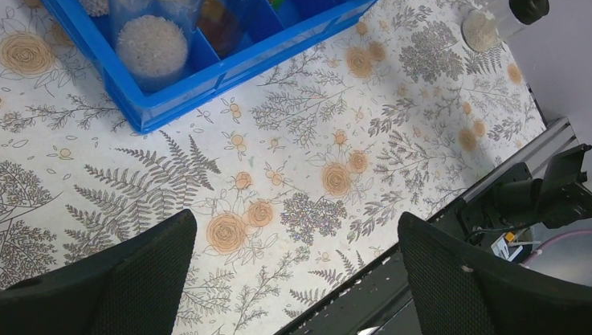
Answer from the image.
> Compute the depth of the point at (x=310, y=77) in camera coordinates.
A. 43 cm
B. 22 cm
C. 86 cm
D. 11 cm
A.
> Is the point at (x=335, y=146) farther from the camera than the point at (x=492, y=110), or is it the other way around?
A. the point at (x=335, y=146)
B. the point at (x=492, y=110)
B.
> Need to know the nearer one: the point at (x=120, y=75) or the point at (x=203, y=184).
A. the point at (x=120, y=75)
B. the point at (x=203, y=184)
A.
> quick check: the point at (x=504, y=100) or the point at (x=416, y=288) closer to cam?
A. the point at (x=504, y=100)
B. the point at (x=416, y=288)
B.
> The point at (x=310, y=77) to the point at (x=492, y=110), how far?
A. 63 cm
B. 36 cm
B.
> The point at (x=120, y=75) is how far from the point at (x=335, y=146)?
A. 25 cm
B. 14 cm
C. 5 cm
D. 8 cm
A.
